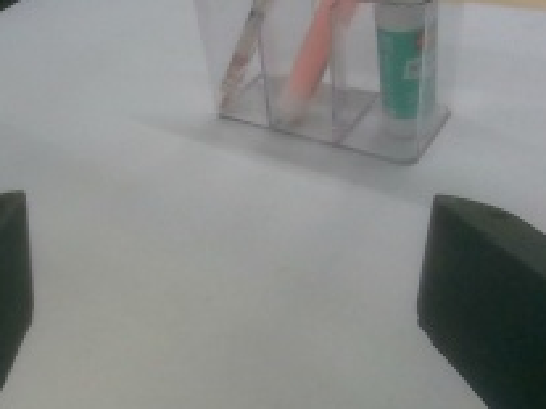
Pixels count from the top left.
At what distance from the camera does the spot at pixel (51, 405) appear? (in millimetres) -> Maybe 216mm.
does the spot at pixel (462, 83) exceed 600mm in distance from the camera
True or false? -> False
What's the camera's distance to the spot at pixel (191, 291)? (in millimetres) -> 255mm, roughly.
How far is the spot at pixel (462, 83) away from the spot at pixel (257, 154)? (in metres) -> Approximately 0.133m.
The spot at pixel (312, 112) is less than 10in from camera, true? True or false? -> False
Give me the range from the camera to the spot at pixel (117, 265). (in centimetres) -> I'd say 27.0cm.
